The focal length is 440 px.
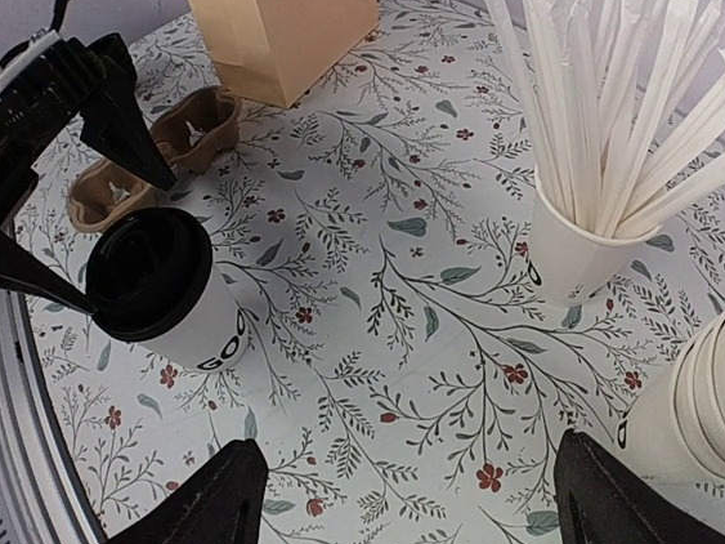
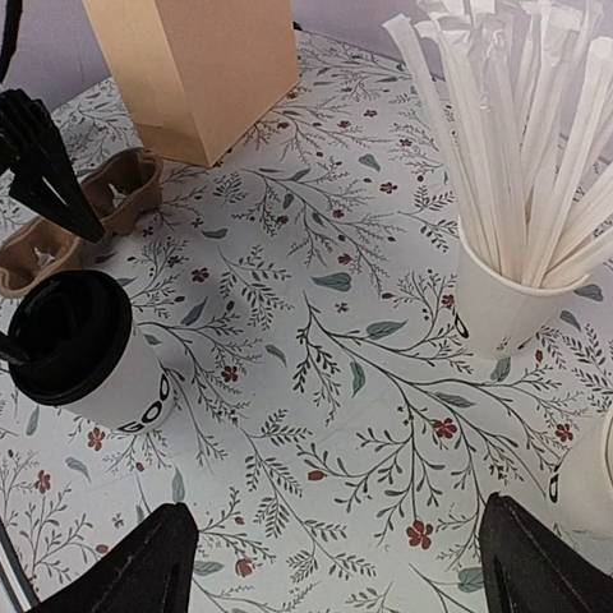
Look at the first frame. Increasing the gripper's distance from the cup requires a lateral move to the right.
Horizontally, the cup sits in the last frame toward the right.
